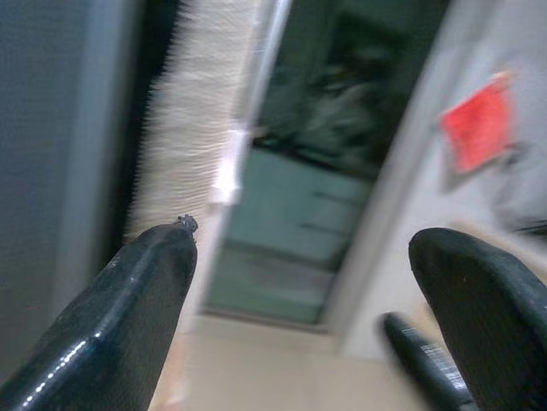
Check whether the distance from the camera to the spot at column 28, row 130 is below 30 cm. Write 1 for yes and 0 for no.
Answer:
1
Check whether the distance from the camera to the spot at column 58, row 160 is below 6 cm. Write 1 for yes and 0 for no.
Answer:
0
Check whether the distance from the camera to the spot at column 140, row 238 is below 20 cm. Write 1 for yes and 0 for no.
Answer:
1
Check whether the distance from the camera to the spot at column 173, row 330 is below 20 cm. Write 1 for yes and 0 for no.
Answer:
1
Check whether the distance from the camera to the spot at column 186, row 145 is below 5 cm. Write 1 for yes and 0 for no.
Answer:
0
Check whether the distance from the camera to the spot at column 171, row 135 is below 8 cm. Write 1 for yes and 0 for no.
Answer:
0
